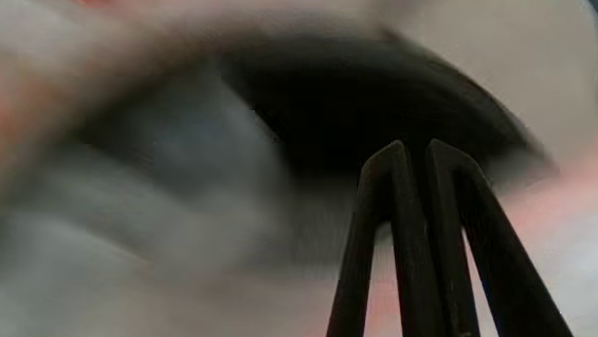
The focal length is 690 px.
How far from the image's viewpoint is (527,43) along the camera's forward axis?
1.880 feet

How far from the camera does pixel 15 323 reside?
503 millimetres

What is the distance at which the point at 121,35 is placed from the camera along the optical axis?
0.41 metres

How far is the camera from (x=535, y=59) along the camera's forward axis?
1.894 feet

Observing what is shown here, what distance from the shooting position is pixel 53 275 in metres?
0.50

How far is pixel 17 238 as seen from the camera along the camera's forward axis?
0.49 metres
